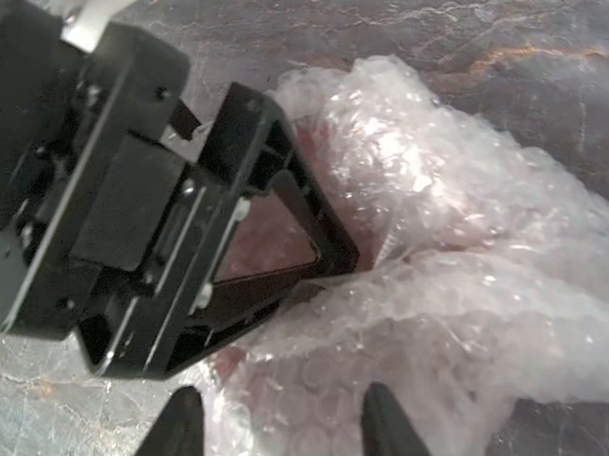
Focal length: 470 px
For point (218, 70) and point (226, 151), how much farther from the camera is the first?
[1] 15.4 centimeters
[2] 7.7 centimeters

1

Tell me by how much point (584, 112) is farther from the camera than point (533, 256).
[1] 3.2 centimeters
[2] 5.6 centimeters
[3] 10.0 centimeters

3

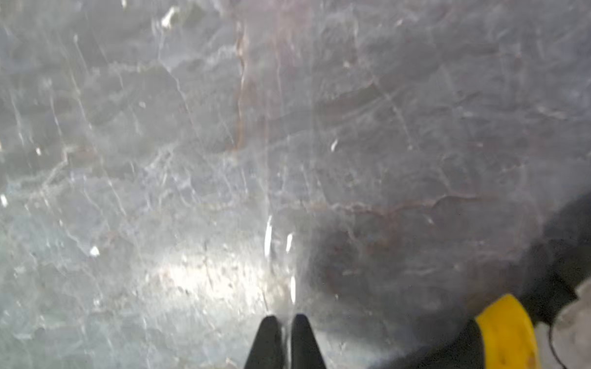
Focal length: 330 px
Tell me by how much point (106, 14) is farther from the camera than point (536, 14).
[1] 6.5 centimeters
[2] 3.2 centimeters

2

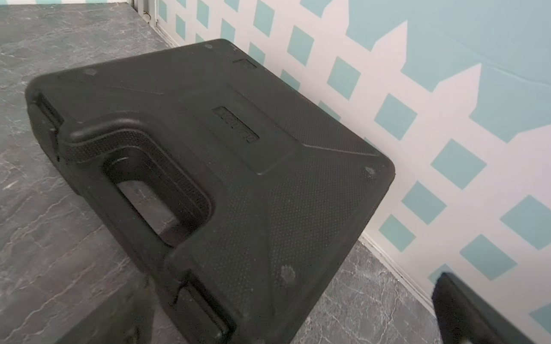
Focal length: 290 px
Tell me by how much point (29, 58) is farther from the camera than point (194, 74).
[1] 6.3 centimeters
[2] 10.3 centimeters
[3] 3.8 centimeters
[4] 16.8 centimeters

1

